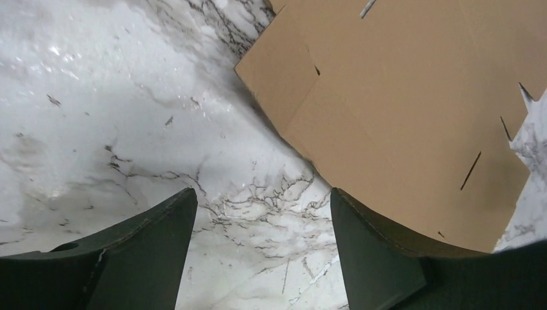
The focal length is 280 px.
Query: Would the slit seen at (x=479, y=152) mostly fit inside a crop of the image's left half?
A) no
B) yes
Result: A) no
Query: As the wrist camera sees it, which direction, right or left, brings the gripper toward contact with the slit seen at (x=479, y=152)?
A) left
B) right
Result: B) right
